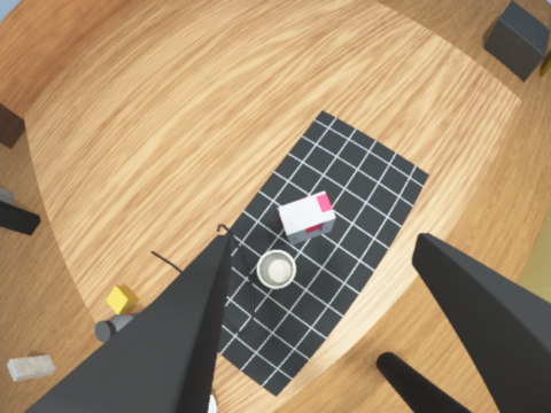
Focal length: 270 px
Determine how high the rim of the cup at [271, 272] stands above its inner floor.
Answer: 4.5 cm
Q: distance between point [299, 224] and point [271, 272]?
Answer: 10.3 cm
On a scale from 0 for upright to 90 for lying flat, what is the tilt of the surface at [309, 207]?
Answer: 90 degrees
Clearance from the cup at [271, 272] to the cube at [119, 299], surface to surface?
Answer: 22.5 cm
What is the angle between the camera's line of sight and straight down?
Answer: 18 degrees
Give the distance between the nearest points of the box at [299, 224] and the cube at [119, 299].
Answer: 27.6 cm
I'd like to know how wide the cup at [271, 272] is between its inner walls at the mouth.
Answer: 4.5 cm
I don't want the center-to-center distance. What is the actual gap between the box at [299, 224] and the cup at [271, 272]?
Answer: 1.7 cm
